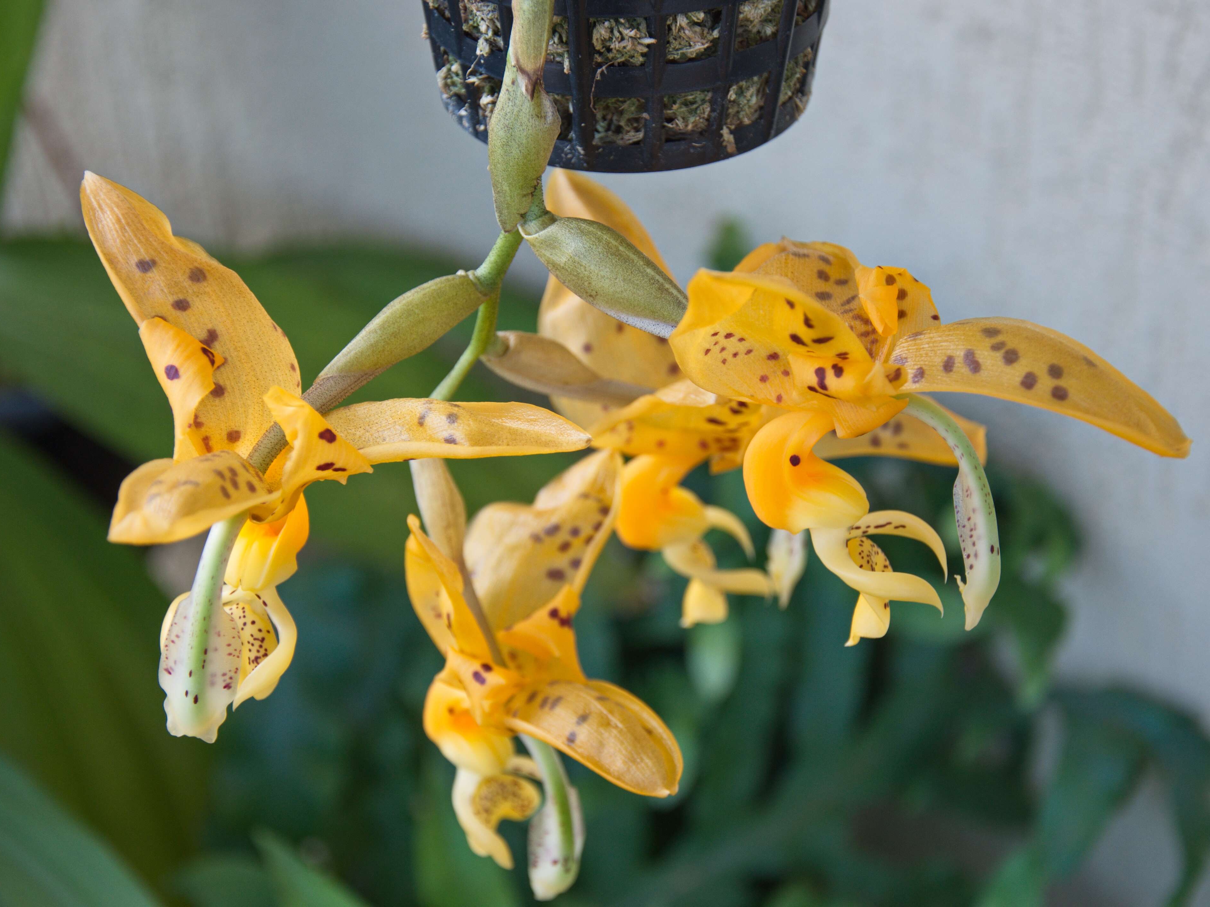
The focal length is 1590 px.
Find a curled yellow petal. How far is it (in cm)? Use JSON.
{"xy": [1036, 376], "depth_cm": 33.0}
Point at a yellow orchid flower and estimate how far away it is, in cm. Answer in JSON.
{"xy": [220, 436], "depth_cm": 36.0}
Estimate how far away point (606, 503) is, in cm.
43.6
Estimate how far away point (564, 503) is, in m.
0.44
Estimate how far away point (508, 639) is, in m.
0.42
